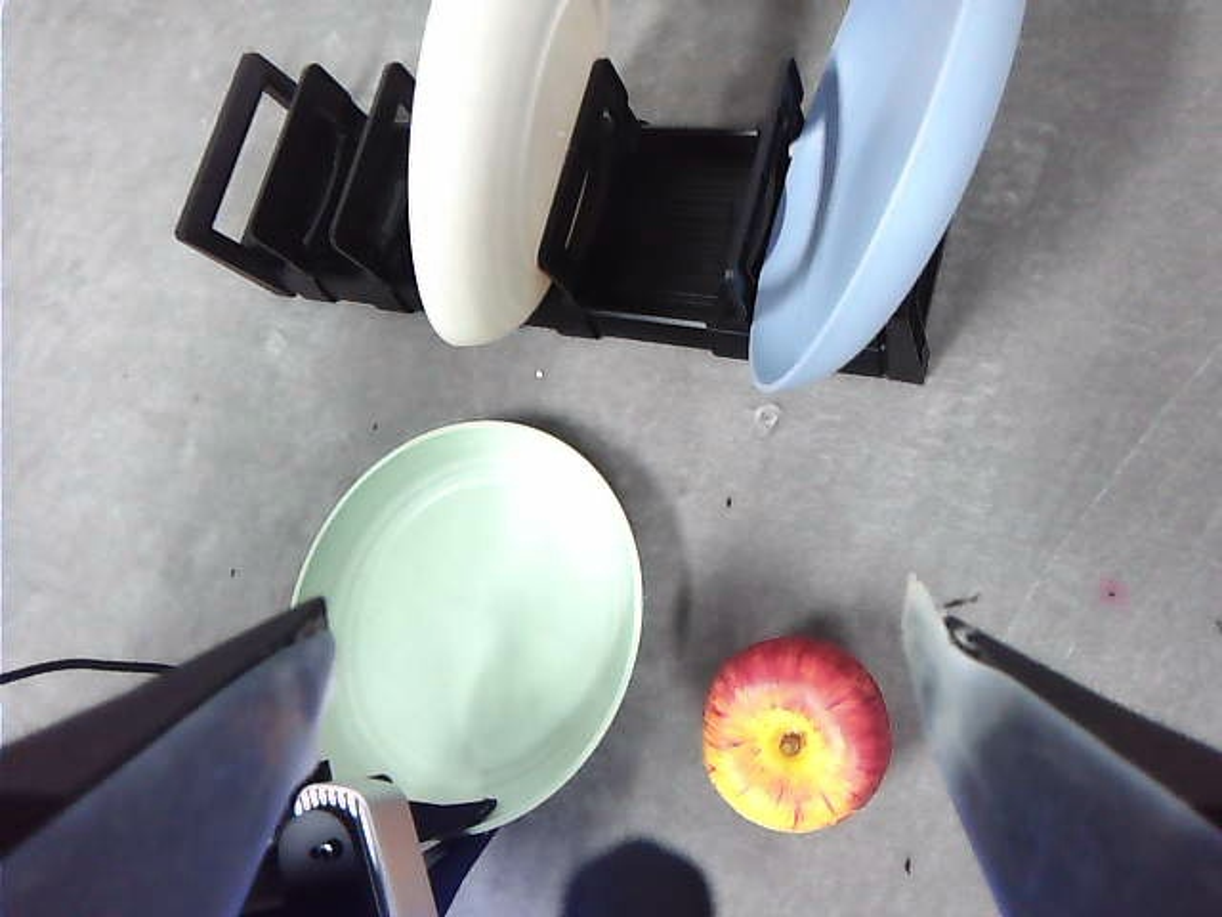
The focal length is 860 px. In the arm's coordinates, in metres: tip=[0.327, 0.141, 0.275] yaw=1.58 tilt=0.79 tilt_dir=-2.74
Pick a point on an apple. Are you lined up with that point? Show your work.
Apple: pixel (795, 711)
Going straight down, the gripper lands at: (822, 705)
Gap right in the image ≈ -0.010 m
Gap up in the image ≈ -0.002 m
Image right, in the arm's axes = (cos(yaw), sin(yaw)) = (cos(1.58), sin(1.58)) = (-0.009, 1.000)
Image up, in the arm's axes = (-sin(yaw), cos(yaw)) = (-1.000, -0.009)
Move = gap right · image right + gap up · image up = -0.010 · (-0.009, 1.000) + (-0.002) · (-1.000, -0.009) = (0.002, -0.010) m
Target = tip + move = (0.327, 0.141) + (0.002, -0.010) = (0.329, 0.131) m
Length of the move = √(0.002² + (-0.010)²) = 0.010 m
Lined up (within 0.02 m)? 0.010 < 0.02, so yes
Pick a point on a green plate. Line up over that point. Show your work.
Green plate: pixel (472, 568)
Going straight down, the gripper lands at: (822, 705)
Gap right in the image ≈ -0.183 m
Gap up in the image ≈ 0.075 m
Image right, in the arm's axes = (cos(yaw), sin(yaw)) = (cos(1.58), sin(1.58)) = (-0.009, 1.000)
Image up, in the arm's axes = (-sin(yaw), cos(yaw)) = (-1.000, -0.009)
Move = gap right · image right + gap up · image up = -0.183 · (-0.009, 1.000) + 0.075 · (-1.000, -0.009) = (-0.073, -0.184) m
Target = tip + move = (0.327, 0.141) + (-0.073, -0.184) = (0.254, -0.043) m
Length of the move = √((-0.073)² + (-0.184)²) = 0.198 m
Lined up already (within 0.02 m)? 0.198 ≥ 0.02, so no
